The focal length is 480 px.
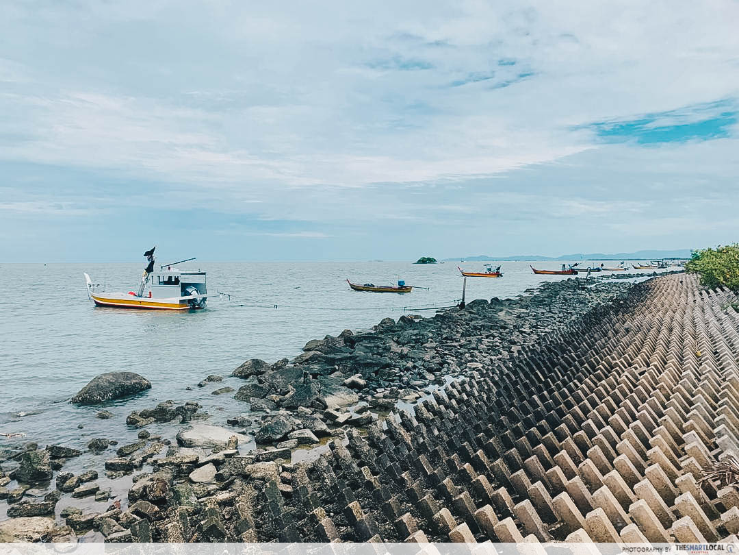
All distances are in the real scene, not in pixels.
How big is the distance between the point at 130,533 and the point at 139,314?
42212mm

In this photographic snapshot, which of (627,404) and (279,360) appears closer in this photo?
(627,404)

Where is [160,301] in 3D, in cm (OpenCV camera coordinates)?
(-1897, 214, 4394)

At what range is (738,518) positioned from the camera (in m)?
4.16

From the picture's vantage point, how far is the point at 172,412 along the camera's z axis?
13.9m

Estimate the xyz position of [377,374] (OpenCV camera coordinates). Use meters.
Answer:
(0.29, 3.56, 17.81)

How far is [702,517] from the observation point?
4137mm

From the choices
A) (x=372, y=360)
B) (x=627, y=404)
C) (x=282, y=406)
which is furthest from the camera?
(x=372, y=360)

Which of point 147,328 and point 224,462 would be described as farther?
point 147,328

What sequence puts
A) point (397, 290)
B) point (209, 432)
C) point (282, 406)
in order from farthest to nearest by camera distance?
point (397, 290), point (282, 406), point (209, 432)

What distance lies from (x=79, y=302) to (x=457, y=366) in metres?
58.2

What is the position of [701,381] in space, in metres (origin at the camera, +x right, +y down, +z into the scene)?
(5.63, 1.77, 8.21)

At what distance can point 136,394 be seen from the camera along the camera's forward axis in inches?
673

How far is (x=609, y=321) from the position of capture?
19.5 metres

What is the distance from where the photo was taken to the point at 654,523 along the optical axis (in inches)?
155

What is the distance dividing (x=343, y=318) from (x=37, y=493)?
1288 inches

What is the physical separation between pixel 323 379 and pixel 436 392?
5.43 m

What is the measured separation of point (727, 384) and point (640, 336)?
5.75m

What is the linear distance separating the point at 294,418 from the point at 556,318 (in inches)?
1003

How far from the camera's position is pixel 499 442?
6383mm

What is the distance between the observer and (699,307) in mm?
19719

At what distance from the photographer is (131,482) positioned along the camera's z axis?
9.36 m

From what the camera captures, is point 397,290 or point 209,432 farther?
point 397,290
